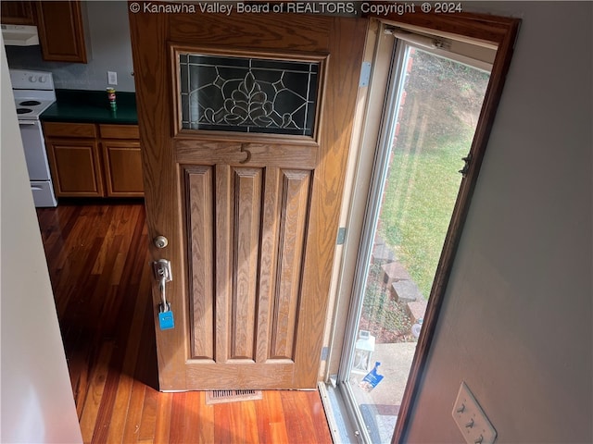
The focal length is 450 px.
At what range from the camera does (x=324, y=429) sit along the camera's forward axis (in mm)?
2264

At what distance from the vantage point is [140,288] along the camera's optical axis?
10.5ft

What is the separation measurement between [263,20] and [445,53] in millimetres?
638

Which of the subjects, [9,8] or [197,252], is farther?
[9,8]

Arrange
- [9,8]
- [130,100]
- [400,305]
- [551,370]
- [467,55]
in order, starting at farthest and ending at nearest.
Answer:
[130,100]
[9,8]
[400,305]
[467,55]
[551,370]

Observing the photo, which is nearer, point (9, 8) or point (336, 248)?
point (336, 248)

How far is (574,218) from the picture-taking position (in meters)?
0.75

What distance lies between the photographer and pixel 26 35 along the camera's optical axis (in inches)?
142

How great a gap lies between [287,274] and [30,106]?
324cm

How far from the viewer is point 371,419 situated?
223 centimetres

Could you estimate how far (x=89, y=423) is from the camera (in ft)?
7.22

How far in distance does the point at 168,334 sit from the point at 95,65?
310 cm

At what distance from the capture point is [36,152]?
3834 mm

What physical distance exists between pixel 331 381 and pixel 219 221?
3.86 ft

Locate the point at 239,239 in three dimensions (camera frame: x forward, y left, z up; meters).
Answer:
(1.99, 0.25, -0.08)

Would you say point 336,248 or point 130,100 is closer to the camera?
point 336,248

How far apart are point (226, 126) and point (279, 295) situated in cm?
85

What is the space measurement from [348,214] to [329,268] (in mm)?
278

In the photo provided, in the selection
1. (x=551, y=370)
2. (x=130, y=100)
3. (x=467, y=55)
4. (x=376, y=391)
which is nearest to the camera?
(x=551, y=370)

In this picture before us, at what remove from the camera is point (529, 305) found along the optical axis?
0.87 m

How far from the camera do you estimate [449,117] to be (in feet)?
4.80

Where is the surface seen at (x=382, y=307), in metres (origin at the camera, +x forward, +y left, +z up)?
(2.08, -0.40, -0.40)

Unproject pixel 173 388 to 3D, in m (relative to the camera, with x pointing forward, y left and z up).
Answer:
(2.39, 0.66, -0.89)
